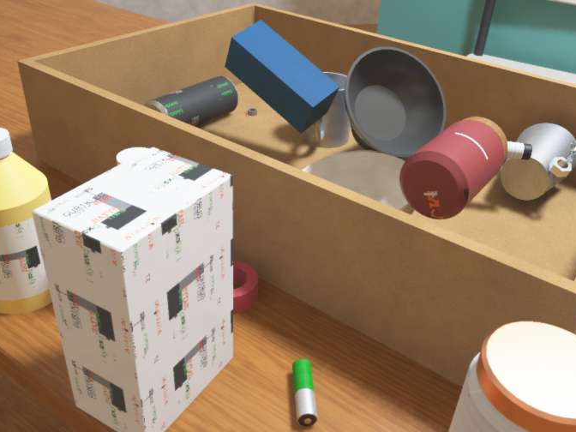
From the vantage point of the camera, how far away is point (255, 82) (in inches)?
26.67

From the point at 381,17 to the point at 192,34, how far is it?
4.431ft

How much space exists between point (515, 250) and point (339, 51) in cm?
40.4

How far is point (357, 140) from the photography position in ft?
2.27

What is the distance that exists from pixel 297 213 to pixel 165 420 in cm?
18.4

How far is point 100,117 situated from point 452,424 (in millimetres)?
444

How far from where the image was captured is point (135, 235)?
30.6 cm

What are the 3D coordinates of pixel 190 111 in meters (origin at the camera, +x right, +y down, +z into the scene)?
(-0.125, -0.135, 0.749)

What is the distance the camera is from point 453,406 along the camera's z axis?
0.43 m

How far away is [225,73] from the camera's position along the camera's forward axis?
903 mm

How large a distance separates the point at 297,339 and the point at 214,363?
0.252 ft

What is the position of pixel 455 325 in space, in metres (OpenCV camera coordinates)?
(0.122, 0.080, 0.421)

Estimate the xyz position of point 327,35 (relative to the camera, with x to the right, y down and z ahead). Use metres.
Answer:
(0.057, -0.262, 0.841)

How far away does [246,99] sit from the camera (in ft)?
2.90

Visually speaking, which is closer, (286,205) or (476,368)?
(476,368)

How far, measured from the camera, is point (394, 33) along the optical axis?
2.00m

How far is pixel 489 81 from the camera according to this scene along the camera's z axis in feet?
2.38

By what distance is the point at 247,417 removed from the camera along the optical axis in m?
0.41

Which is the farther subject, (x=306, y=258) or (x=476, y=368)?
(x=306, y=258)

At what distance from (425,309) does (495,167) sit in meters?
0.16
